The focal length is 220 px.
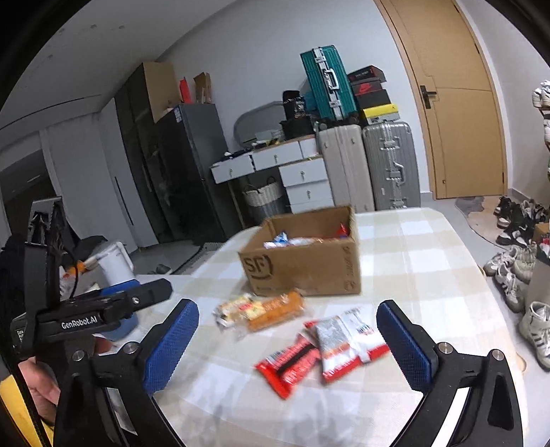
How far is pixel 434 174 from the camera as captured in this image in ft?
5.536

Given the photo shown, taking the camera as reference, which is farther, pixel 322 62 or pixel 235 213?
pixel 235 213

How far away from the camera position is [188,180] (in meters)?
2.149

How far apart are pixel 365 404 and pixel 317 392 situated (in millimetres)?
62

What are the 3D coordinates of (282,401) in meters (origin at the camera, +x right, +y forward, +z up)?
(0.006, 0.199, -0.215)

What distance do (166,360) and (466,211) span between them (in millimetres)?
2130

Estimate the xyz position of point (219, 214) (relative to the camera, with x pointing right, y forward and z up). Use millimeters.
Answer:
(-570, 2207, 100)

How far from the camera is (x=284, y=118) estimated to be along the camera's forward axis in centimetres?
194.3

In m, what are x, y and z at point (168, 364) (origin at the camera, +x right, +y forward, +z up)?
(-0.044, 0.066, -0.055)

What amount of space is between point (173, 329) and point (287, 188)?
1809 mm

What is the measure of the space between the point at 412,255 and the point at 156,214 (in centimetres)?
307.0

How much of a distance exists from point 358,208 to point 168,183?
209.9cm

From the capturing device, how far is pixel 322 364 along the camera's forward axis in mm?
238

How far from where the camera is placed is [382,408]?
0.150 meters

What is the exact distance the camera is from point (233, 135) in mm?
2326

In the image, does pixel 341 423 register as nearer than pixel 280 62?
Yes

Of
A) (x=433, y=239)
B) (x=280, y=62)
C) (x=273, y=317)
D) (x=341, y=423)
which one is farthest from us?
(x=280, y=62)

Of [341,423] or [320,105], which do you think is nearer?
[341,423]

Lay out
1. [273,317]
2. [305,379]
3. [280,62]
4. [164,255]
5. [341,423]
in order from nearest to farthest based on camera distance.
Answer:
[341,423]
[305,379]
[273,317]
[280,62]
[164,255]

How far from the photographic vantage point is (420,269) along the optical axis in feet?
1.124

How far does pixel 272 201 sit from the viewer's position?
1.991 m

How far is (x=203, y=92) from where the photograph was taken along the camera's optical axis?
7.015 ft

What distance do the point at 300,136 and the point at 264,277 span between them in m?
1.540
